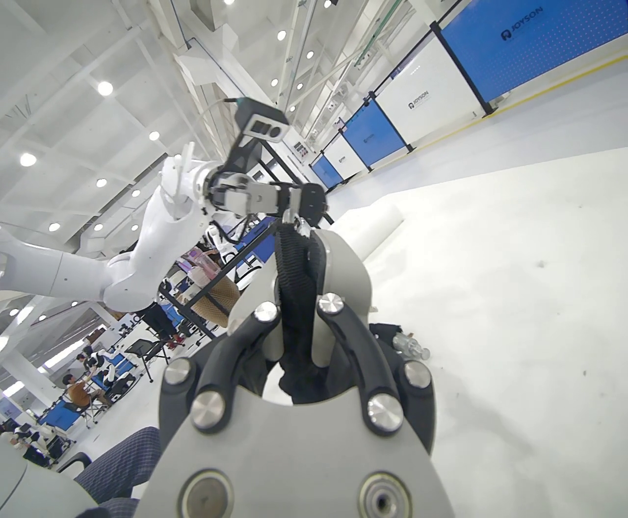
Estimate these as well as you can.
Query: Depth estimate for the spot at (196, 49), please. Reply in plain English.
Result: The range from the camera to the spot at (196, 49) is 142.3 inches.
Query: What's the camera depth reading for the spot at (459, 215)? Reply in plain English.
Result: From the viewpoint of this photo, the spot at (459, 215) is 13.6 inches away.
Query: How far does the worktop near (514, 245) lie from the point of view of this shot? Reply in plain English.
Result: From where the picture was taken, the worktop near (514, 245) is about 9.1 inches away.
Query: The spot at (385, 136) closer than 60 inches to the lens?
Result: no
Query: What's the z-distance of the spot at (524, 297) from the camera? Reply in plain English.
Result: In this image, the depth of the spot at (524, 297) is roughly 7.3 inches.
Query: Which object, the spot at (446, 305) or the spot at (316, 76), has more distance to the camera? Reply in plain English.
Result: As for the spot at (446, 305) and the spot at (316, 76), the farther away is the spot at (316, 76).
